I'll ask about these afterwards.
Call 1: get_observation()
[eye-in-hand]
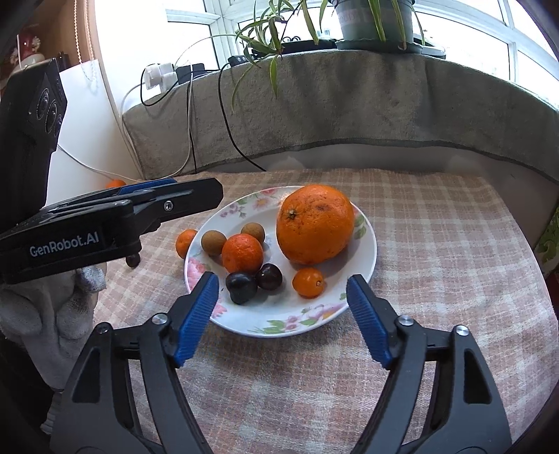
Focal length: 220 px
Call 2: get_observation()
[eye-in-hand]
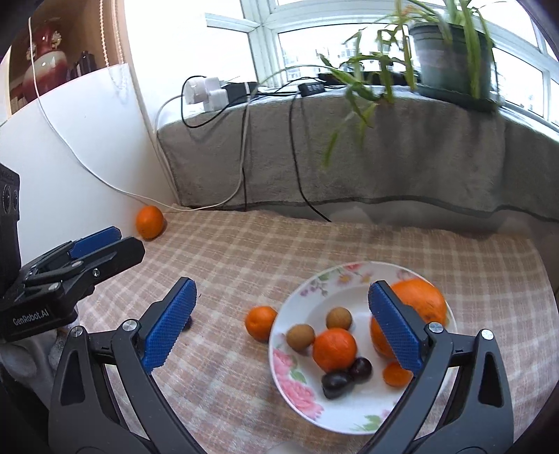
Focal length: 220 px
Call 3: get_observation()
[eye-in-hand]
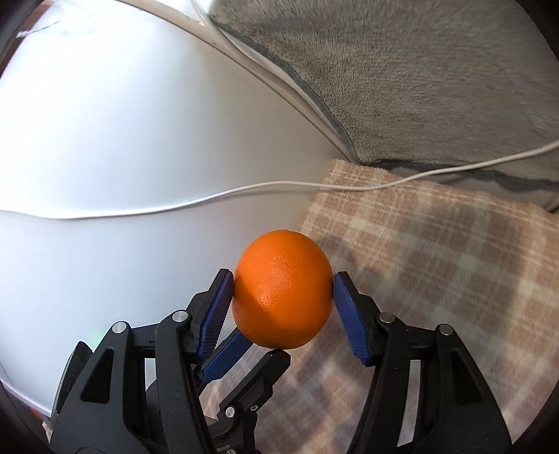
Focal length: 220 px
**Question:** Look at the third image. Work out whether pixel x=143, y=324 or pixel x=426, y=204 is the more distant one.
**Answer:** pixel x=143, y=324

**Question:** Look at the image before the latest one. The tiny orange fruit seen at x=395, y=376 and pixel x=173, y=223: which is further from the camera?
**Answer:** pixel x=173, y=223

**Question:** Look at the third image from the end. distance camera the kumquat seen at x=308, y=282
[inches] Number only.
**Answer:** 6.5

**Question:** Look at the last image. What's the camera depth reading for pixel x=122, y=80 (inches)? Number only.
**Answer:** 4.0

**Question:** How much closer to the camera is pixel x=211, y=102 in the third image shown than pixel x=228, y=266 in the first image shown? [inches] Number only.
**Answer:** 1.6

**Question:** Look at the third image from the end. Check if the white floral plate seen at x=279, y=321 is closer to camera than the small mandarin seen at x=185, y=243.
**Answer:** yep

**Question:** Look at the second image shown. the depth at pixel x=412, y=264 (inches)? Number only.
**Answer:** 9.5

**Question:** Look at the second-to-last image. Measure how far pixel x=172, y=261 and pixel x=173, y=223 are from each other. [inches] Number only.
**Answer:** 5.1

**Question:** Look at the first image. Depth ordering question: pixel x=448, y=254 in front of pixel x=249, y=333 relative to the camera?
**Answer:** nope

